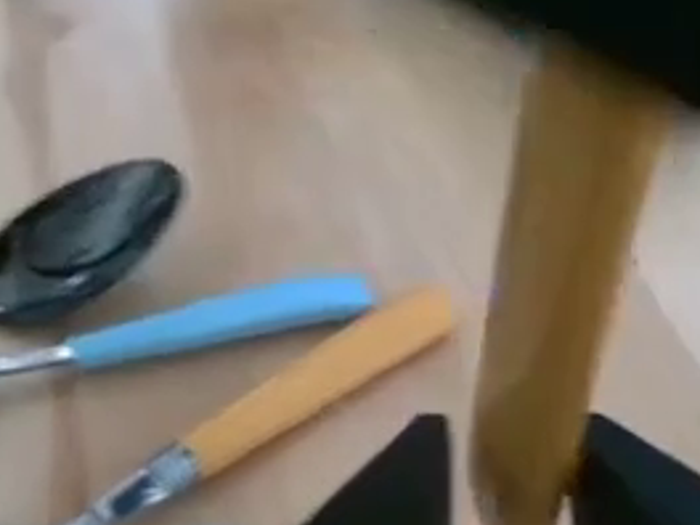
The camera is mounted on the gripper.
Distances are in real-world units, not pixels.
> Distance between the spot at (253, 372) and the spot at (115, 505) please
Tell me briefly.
Somewhere around 53 mm.
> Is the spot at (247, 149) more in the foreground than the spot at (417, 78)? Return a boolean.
true
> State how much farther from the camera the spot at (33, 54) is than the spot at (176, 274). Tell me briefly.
Around 70 mm, I think.
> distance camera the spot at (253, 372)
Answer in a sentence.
The depth is 238 mm.
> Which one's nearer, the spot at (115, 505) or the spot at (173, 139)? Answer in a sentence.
The spot at (115, 505) is nearer.
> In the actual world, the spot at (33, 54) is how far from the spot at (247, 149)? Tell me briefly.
Around 91 mm, point to point.
